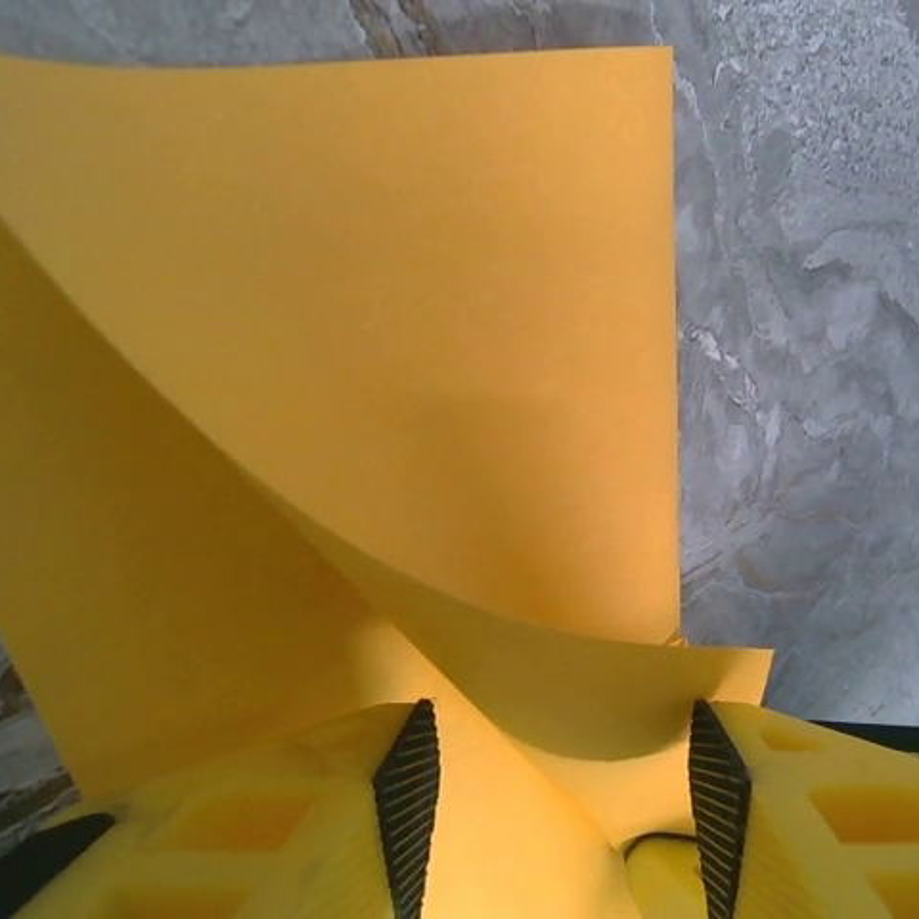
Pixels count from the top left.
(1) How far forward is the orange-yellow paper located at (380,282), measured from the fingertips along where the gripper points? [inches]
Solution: 0.5 in from the fingertips.
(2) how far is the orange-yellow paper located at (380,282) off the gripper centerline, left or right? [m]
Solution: From here, 0.020 m left.
